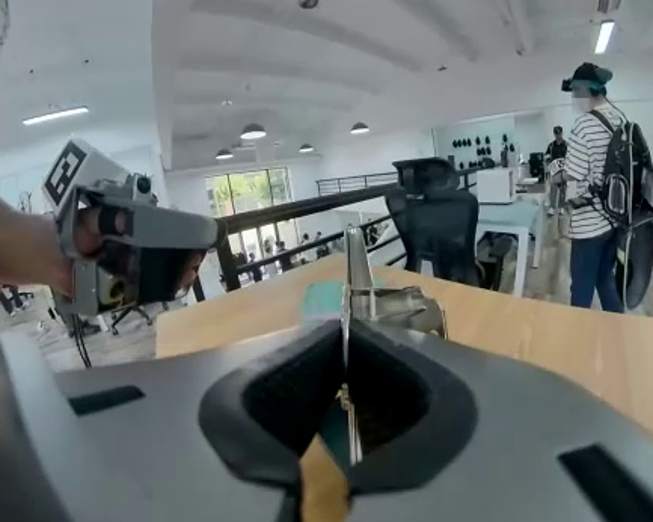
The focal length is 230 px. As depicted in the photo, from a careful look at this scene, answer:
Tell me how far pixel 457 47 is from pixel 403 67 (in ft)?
4.375

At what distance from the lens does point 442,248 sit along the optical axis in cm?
103.4

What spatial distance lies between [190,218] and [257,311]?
0.594m

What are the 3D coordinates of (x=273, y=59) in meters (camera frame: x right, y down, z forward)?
(-1.062, -3.606, 3.110)

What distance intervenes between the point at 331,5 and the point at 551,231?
4653 mm

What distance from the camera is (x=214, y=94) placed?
3.862 metres

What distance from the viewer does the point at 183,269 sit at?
0.197m

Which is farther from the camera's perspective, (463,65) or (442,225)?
(463,65)

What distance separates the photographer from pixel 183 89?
3.388m

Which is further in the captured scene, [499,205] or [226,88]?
[226,88]

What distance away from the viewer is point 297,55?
10.143 ft

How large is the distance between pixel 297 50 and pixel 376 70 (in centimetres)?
200.9

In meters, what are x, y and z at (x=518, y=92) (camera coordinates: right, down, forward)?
(4.213, -3.466, 3.079)

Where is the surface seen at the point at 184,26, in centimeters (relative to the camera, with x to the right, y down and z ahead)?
(-208.8, -305.5, 182.4)

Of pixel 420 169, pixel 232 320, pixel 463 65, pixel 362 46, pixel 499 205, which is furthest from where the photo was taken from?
pixel 463 65

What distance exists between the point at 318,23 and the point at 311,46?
52.7 cm

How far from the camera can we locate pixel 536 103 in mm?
2913

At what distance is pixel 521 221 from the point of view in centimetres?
105.7

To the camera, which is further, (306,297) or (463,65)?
(463,65)

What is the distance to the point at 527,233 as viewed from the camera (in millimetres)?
993

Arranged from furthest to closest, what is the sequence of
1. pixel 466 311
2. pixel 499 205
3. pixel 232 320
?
pixel 499 205 > pixel 232 320 > pixel 466 311

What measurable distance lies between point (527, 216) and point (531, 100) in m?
4.742

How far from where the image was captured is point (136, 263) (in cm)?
17.7
